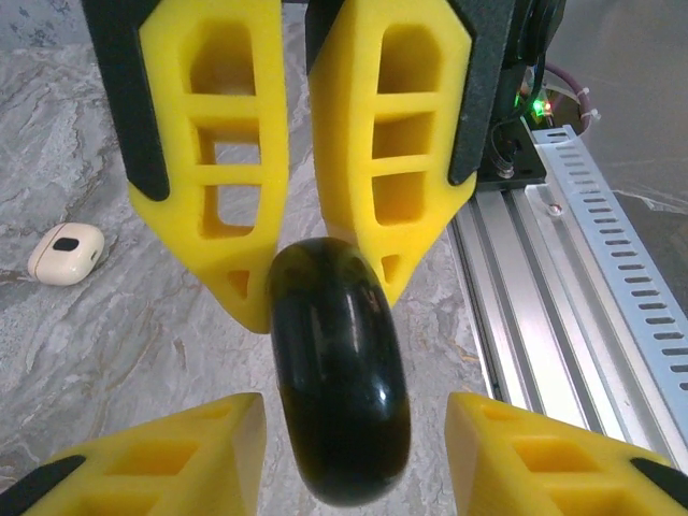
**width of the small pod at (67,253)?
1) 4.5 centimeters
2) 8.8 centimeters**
1

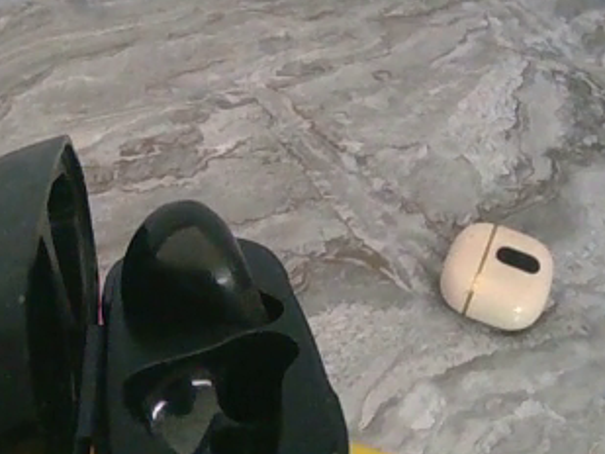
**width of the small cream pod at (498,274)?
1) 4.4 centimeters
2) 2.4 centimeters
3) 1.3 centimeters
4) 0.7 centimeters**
1

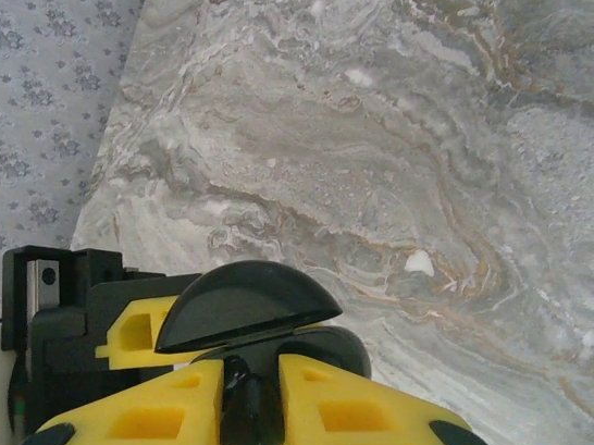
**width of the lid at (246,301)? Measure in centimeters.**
1.7 centimeters.

